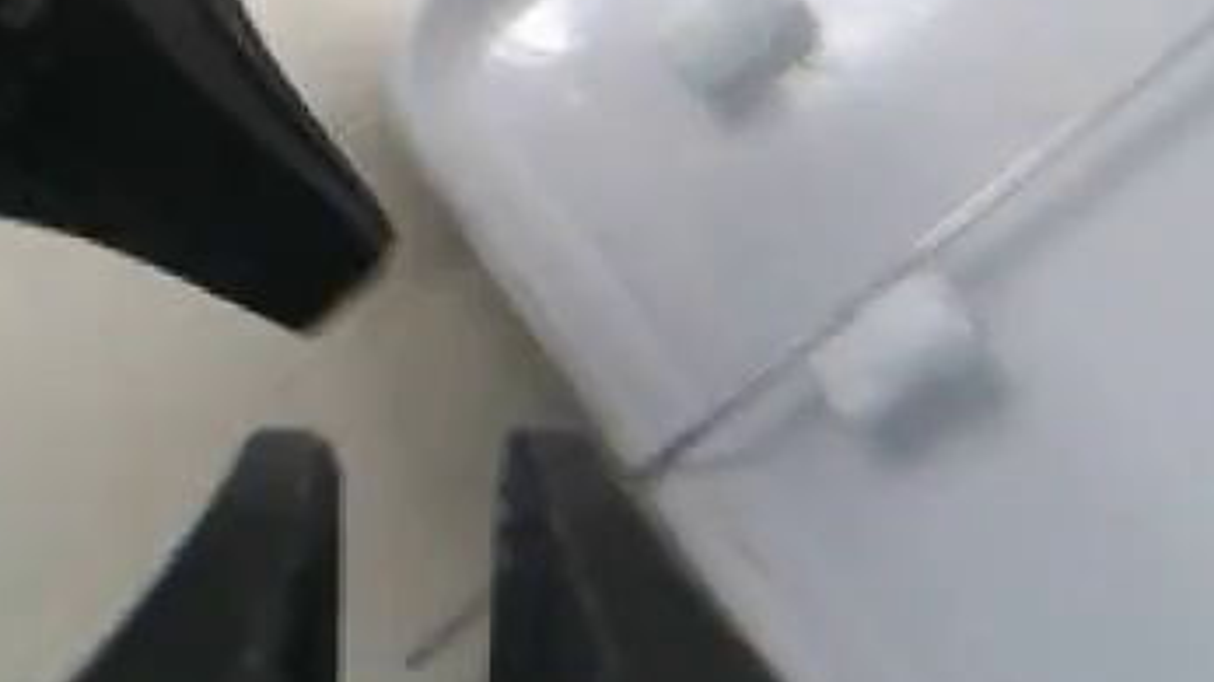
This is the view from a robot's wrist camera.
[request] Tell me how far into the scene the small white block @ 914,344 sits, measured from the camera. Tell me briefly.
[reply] About 31 cm.
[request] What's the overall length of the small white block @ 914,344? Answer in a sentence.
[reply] It comes to about 3 cm.
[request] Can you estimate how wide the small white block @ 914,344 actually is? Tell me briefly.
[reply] Maybe 2 cm.
